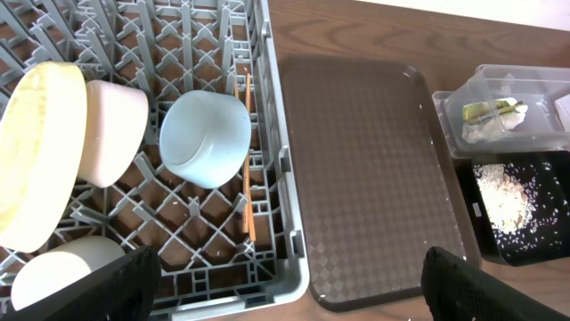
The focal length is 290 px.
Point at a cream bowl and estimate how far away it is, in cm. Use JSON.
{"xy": [112, 134], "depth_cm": 28.0}
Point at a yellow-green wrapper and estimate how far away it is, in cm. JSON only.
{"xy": [485, 109], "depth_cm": 48.1}
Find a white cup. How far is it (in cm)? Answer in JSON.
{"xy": [53, 273], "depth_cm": 24.1}
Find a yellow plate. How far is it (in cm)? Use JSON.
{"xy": [36, 152], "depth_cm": 22.2}
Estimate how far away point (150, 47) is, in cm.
43.6
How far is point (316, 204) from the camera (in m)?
0.432
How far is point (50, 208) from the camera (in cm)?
22.3
